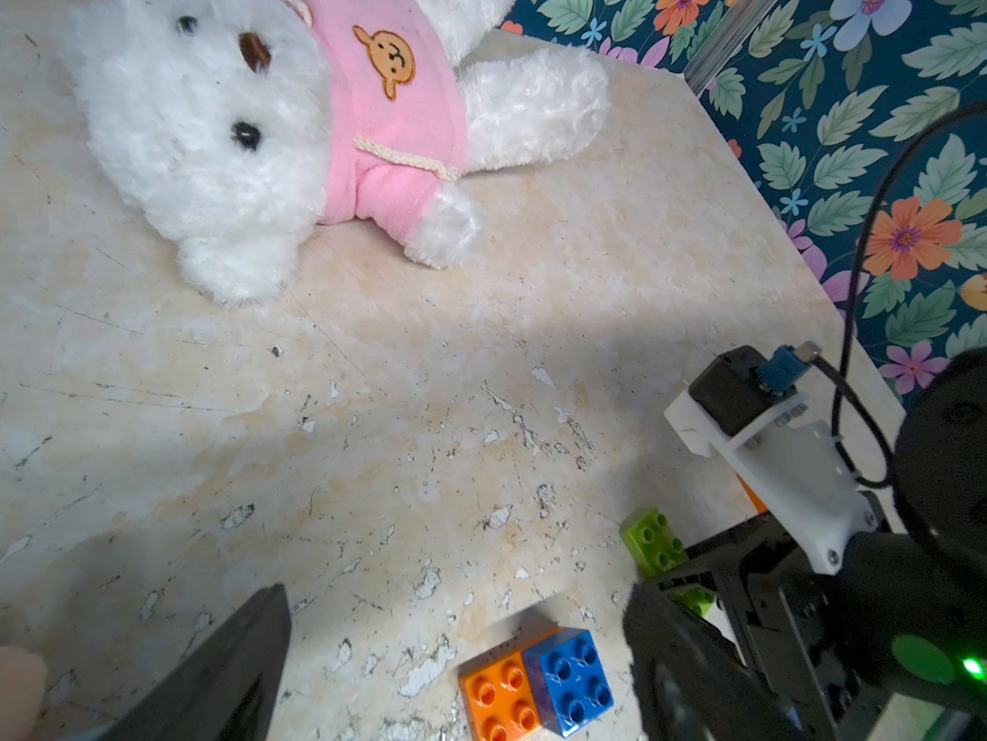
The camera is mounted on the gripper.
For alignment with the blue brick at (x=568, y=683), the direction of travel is right.
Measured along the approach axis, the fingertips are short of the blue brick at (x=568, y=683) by five centimetres.
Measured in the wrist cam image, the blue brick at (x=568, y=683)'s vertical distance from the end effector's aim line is twelve centimetres down.
